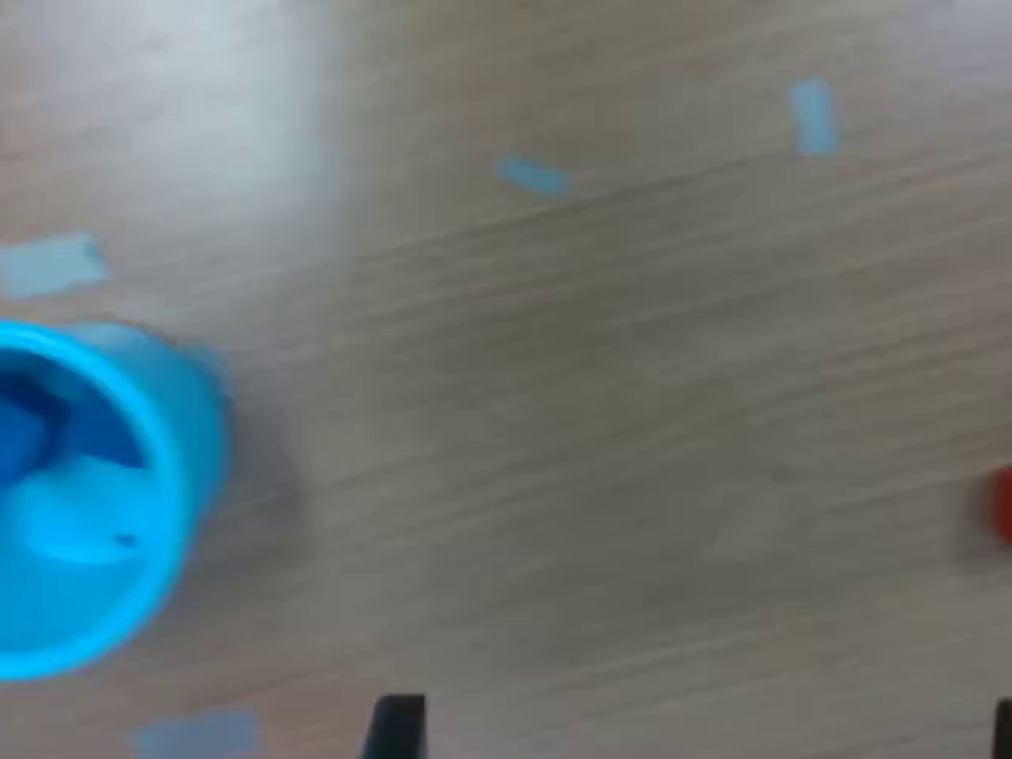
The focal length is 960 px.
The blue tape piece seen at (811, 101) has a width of 1.3 centimeters.
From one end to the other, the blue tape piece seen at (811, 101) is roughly 2.4 centimeters.
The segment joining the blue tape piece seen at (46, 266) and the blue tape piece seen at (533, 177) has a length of 16.2 centimeters.
